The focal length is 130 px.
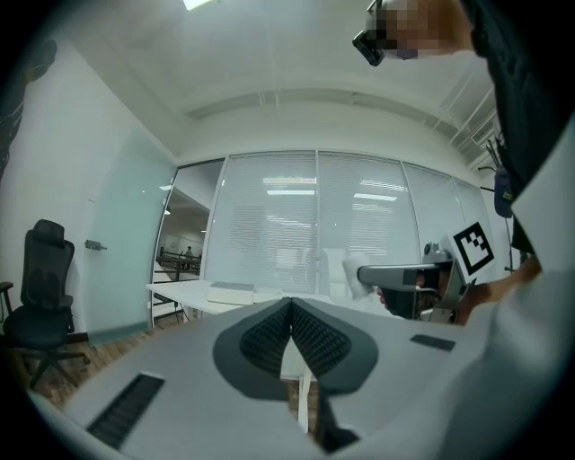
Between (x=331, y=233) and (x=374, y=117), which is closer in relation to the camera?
(x=331, y=233)

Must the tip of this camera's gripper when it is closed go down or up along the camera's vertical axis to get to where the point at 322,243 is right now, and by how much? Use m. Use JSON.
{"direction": "down", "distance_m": 0.068}

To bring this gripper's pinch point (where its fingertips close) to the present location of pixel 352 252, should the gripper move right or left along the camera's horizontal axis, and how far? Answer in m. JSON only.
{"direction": "right", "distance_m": 0.559}

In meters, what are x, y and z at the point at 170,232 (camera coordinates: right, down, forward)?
(-2.940, 0.054, 2.758)

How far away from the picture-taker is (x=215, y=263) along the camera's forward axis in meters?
1.204

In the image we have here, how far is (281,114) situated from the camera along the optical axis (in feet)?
5.309

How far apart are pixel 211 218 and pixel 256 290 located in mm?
917

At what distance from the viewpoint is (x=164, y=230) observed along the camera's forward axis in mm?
2629

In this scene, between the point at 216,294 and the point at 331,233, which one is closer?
the point at 216,294

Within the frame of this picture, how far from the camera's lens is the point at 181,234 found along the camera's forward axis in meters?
2.844

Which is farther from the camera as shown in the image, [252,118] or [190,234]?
[190,234]

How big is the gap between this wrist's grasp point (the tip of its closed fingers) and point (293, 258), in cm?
106.9

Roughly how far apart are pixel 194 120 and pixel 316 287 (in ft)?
10.751

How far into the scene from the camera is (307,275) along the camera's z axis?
1.113 m

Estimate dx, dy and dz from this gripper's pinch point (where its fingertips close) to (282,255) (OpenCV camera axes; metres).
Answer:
(-0.057, 0.171, 1.065)

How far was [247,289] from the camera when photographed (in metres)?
0.714

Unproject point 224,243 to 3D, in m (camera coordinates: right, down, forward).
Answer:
(-0.624, 0.135, 1.247)

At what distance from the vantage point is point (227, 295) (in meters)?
0.657

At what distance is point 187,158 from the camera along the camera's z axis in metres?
1.605

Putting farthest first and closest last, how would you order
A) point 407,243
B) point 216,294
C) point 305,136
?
point 305,136, point 407,243, point 216,294

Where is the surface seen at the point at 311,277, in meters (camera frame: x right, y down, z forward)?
(0.196, 0.400, 1.106)

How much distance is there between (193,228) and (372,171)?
11.745 feet

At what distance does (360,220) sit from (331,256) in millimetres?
440

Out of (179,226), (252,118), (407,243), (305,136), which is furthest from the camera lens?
(179,226)

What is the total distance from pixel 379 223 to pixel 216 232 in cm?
161.3

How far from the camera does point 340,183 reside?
129.2 cm

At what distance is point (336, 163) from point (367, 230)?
2.585ft
